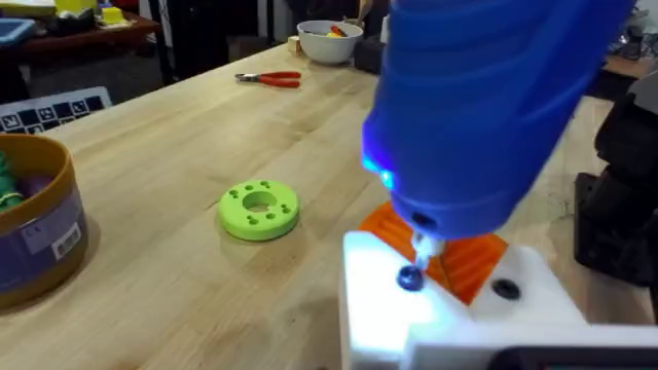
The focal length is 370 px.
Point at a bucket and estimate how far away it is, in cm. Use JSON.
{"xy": [37, 222], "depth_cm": 28.8}
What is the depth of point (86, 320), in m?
0.312
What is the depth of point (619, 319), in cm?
34.8
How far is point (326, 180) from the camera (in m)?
0.498
